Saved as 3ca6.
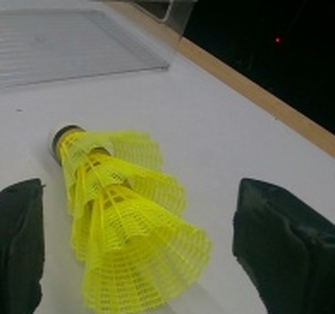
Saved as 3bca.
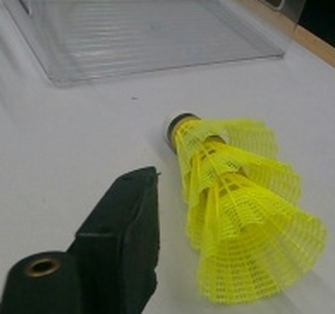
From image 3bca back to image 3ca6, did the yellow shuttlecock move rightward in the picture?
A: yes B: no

B: no

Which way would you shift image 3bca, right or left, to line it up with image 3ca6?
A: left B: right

A: left

